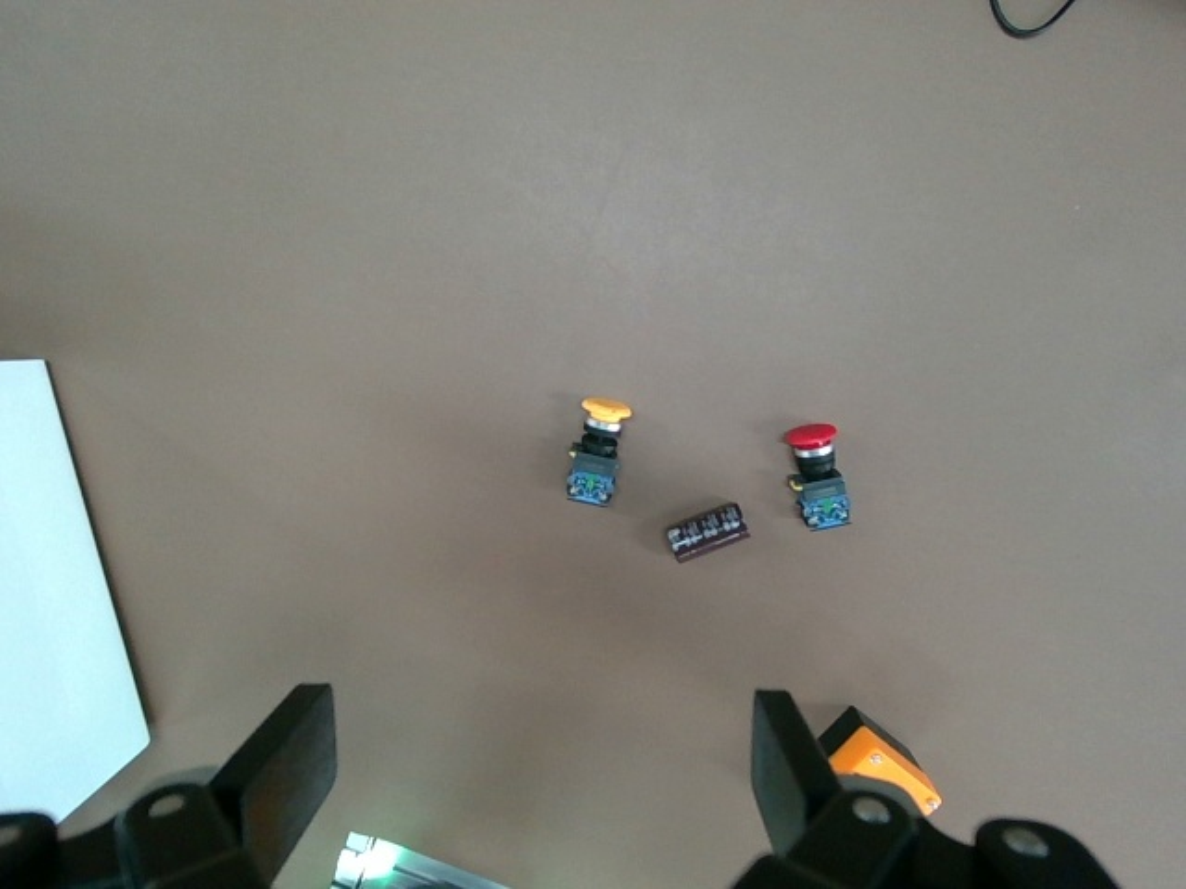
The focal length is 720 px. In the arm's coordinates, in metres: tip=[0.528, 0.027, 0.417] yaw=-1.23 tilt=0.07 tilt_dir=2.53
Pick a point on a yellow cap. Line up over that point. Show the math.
Yellow cap: at (603, 408)
Spot straight below the gripper: (609, 443)
Offset right in the picture ≈ -0.004 m
Offset up in the picture ≈ 0.028 m
Picture right, in the arm's axes = (cos(yaw), sin(yaw)) = (cos(-1.23), sin(-1.23)) = (0.334, -0.942)
Picture up, in the arm's axes = (-sin(yaw), cos(yaw)) = (0.942, 0.334)
Move = offset right * picture right + offset up * picture up = -0.004 * (0.334, -0.942) + 0.028 * (0.942, 0.334) = (0.025, 0.013) m
Goal = tip + move = (0.528, 0.027) + (0.025, 0.013) = (0.553, 0.040) m
Distance to move = sqrt(0.025^2 + 0.013^2) = 0.028 m
Lined up to begin with (within 0.02 m)? 0.028 >= 0.02, so no
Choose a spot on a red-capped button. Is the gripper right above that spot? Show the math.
Red-capped button: at (812, 436)
Spot straight below the gripper: (609, 443)
Offset right in the picture ≈ 0.154 m
Offset up in the picture ≈ 0.005 m
Picture right, in the arm's axes = (cos(yaw), sin(yaw)) = (cos(-1.23), sin(-1.23)) = (0.334, -0.942)
Picture up, in the arm's axes = (-sin(yaw), cos(yaw)) = (0.942, 0.334)
Move = offset right * picture right + offset up * picture up = 0.154 * (0.334, -0.942) + 0.005 * (0.942, 0.334) = (0.056, -0.143) m
Goal = tip + move = (0.528, 0.027) + (0.056, -0.143) = (0.584, -0.116) m
Distance to move = sqrt(0.056^2 + (-0.143)^2) = 0.154 m
Lined up (within 0.02 m)? 0.154 >= 0.02, so no
